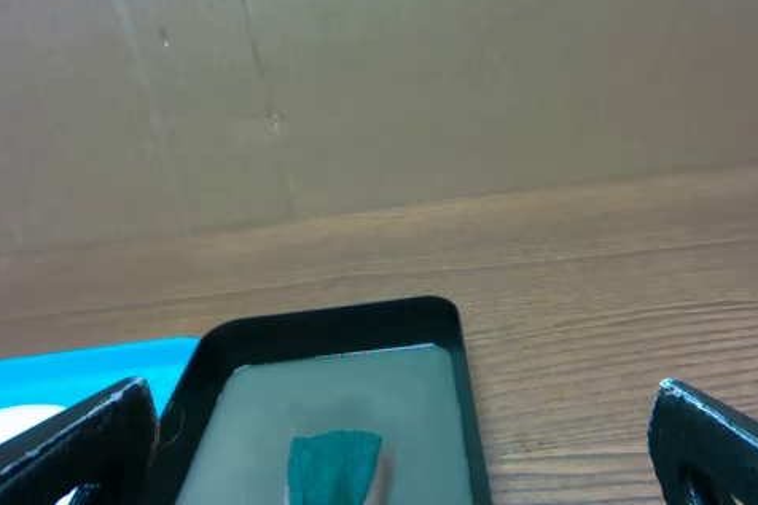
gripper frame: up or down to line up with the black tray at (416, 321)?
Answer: down
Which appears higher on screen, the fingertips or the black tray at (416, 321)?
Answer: the black tray at (416, 321)
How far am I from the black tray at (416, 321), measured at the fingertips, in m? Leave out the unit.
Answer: 0.287
